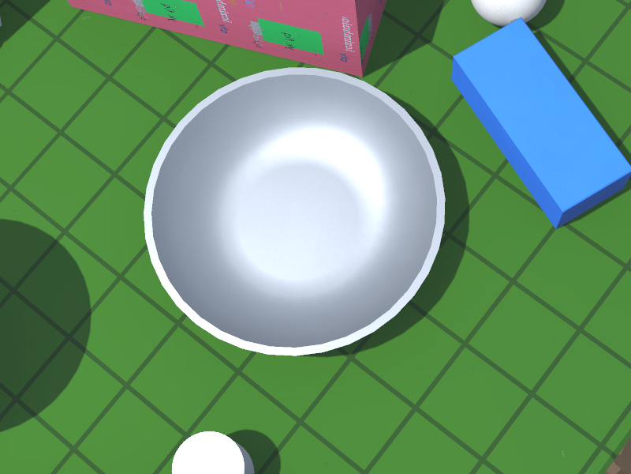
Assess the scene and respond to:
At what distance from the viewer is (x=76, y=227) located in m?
0.434

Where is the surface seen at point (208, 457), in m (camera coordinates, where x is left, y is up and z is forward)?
(0.037, -0.077, 0.378)

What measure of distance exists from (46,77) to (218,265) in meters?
0.115

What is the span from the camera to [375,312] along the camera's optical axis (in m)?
0.395

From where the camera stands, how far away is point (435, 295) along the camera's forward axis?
1.357 feet

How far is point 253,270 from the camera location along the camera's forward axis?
1.373 ft

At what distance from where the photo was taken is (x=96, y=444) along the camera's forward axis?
408mm

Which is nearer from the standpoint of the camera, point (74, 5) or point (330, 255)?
point (330, 255)

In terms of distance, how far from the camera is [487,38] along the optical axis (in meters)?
0.419

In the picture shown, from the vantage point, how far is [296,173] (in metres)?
0.428

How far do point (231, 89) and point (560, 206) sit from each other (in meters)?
0.133

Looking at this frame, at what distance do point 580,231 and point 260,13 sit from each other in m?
0.148

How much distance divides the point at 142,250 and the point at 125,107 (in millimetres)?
63

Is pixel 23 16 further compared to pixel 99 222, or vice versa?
pixel 23 16

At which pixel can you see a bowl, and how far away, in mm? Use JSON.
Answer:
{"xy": [294, 211], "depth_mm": 424}

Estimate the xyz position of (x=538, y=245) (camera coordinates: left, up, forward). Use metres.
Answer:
(-0.086, -0.003, 0.416)

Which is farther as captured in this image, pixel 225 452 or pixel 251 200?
pixel 251 200

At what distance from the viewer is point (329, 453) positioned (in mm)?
400
